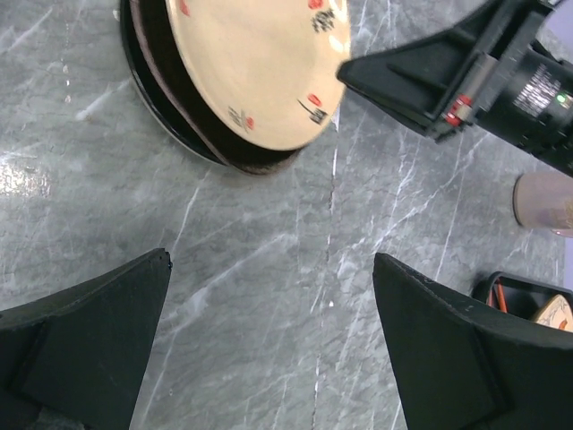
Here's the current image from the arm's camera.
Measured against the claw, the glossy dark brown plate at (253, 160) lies left.
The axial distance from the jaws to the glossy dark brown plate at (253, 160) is 9.1 cm.
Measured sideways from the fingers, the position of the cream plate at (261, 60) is 1.2 cm left.
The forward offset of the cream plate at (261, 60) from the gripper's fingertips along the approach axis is 15.0 cm.
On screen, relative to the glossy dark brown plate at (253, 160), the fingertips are lower.
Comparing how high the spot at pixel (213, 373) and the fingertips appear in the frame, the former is lower.
